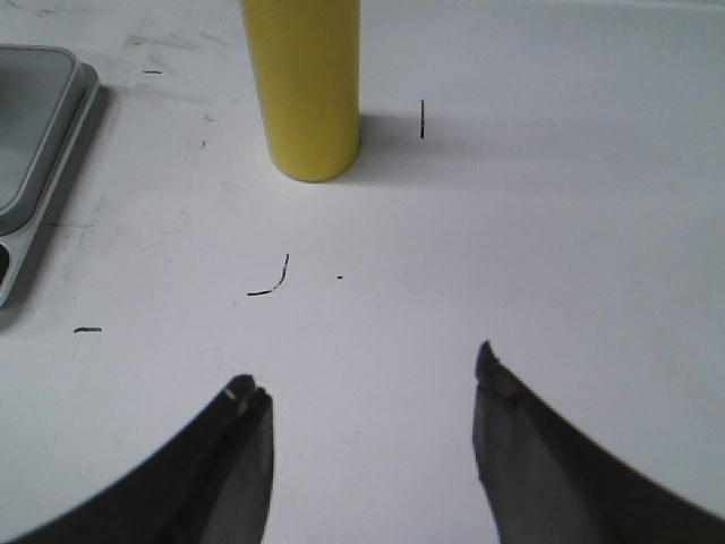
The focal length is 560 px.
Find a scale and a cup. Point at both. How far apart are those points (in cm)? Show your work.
Scale: pixel (49, 90), depth ≈ 36.9 cm
Cup: pixel (303, 42), depth ≈ 27.9 cm
Difference in the image plane ≈ 17.5 cm
Depth difference = 36.9 - 27.9 = 9.0 cm
Distance = sqrt(difference in the image plane^2 + depth difference^2) = sqrt(17.5^2 + 9.0^2) = 19.7 cm
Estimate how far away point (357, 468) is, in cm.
28.6
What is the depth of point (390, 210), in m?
0.368
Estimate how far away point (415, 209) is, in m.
0.369
